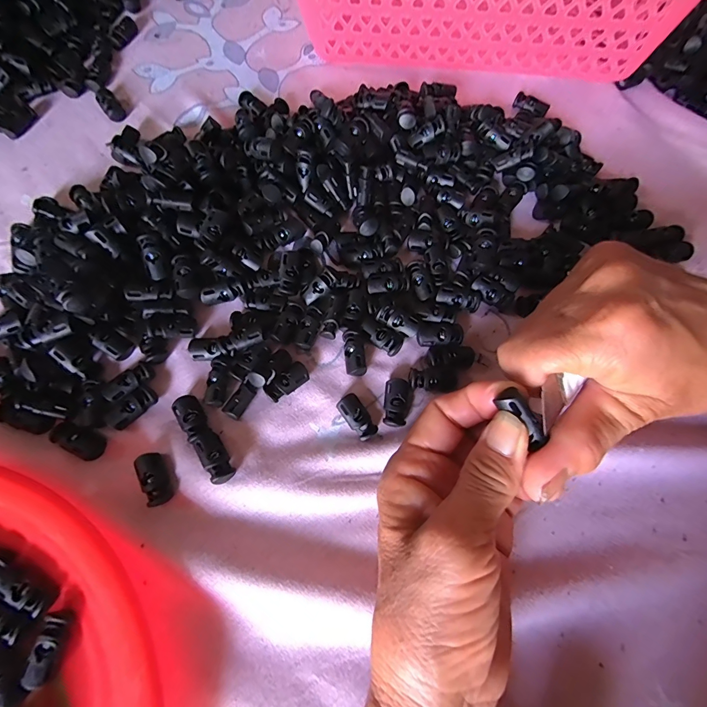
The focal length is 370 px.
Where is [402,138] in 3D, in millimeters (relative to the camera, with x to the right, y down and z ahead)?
(35, -155, 268)

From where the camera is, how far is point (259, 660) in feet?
0.592

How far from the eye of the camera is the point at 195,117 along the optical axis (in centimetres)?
29.1

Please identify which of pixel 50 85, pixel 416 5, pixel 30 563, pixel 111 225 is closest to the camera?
pixel 30 563

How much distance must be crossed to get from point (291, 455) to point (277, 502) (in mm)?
25

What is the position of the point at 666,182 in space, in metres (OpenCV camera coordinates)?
(0.233, -0.127, 0.276)

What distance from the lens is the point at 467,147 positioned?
0.886ft

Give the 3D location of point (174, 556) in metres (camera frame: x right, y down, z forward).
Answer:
(-0.090, 0.102, 0.186)

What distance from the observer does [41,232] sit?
0.228 m

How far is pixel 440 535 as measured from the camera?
0.137 m

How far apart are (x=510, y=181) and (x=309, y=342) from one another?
0.632ft

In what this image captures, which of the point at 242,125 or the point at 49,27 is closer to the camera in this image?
the point at 242,125

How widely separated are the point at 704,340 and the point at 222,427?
23.1 centimetres

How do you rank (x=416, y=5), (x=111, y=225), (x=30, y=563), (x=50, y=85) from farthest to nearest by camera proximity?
(x=50, y=85), (x=416, y=5), (x=111, y=225), (x=30, y=563)

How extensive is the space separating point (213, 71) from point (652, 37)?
0.326 metres

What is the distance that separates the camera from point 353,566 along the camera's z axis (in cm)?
19.3

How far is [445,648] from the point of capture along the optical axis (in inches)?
5.03

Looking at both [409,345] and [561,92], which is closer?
[409,345]

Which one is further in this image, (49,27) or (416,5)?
(49,27)

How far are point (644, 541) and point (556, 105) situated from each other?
1.031 feet

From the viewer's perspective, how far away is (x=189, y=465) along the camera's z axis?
205 mm

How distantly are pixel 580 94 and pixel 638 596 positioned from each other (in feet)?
1.159

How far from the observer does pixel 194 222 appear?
23.7 cm
